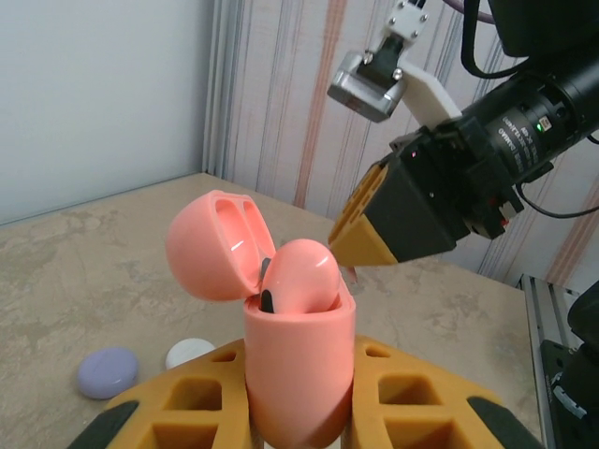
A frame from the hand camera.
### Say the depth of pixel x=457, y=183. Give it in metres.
I'd say 0.200 m.

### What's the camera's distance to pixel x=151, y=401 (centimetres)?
It's roughly 6.1 cm from the lens.

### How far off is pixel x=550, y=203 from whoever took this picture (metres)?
Roughly 0.622 m from the viewpoint.

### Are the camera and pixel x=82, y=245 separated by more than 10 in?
Yes

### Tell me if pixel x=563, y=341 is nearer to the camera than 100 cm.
Yes

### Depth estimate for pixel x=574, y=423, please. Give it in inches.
Close to 14.5 in.

